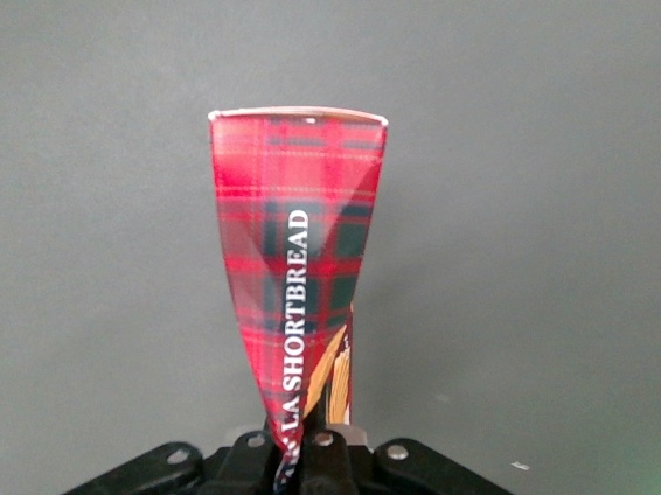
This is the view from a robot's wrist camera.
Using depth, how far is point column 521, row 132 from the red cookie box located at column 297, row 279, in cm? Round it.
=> about 35 centimeters
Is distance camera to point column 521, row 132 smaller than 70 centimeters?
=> yes
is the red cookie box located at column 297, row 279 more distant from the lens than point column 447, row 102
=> no
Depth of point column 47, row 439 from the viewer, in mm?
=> about 393 millimeters
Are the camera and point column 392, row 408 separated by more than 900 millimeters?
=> no
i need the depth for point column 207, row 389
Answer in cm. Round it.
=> about 40 centimeters
